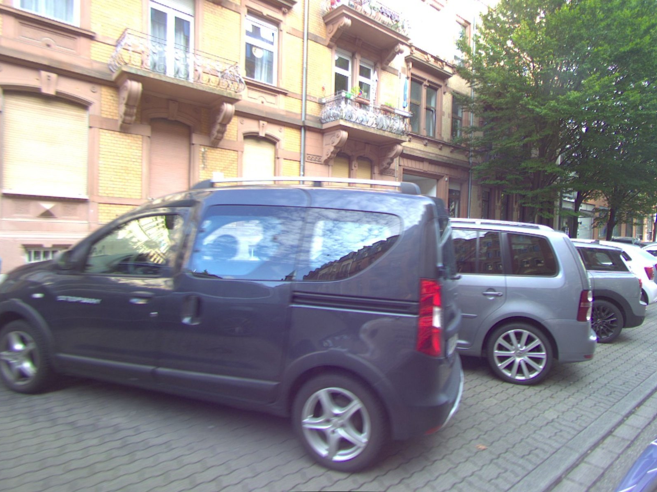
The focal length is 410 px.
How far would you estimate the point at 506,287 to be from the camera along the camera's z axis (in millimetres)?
4188

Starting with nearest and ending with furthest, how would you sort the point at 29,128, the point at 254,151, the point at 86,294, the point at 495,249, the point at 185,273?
the point at 185,273, the point at 86,294, the point at 495,249, the point at 29,128, the point at 254,151

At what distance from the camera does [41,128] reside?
939cm

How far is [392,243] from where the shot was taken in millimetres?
2552

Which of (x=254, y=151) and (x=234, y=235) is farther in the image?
(x=254, y=151)

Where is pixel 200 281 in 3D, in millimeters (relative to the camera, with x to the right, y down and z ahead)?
(-882, 235, 2844)

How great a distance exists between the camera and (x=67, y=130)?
9696mm

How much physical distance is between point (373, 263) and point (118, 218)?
2081 mm

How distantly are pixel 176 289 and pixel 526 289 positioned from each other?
11.0 ft

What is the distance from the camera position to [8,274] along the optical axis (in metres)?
3.64

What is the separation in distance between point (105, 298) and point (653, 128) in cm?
1791

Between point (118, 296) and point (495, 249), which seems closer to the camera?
point (118, 296)

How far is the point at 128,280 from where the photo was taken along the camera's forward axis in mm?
3058

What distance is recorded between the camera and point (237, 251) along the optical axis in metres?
3.23

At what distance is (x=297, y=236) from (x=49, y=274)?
223 centimetres

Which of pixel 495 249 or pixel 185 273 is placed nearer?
pixel 185 273

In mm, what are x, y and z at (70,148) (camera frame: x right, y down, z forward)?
(-6100, -2229, 9748)

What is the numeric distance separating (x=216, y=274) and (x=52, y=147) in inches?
353

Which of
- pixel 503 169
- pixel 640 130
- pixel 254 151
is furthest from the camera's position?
pixel 503 169

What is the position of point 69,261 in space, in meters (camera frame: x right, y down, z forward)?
(-1.96, 0.11, 3.13)

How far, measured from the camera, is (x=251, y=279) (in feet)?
9.03

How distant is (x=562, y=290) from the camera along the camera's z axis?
4057 mm

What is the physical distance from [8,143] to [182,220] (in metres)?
8.62
